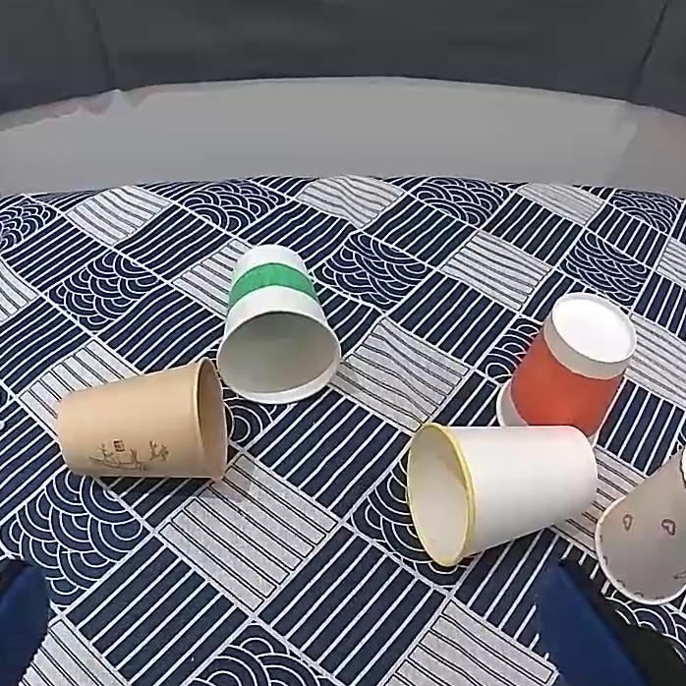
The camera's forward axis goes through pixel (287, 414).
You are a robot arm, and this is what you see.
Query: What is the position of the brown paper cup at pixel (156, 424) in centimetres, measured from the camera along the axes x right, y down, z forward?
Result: -6.7, 1.4, 30.6
